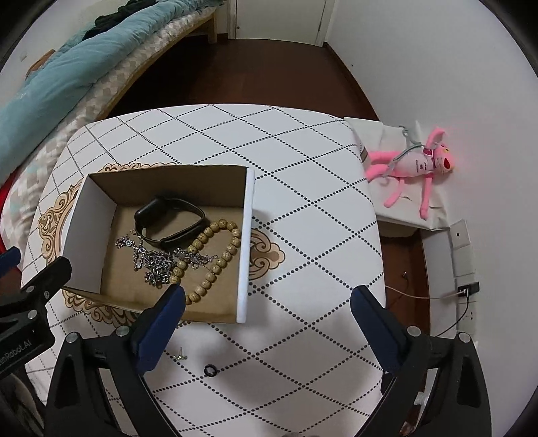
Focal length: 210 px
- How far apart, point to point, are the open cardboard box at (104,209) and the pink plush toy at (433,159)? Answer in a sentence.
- The actual distance between the open cardboard box at (104,209) and the pink plush toy at (433,159) is close to 31.4 inches.
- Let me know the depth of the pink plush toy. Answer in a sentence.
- The distance from the camera to the pink plush toy is 18.8 inches.
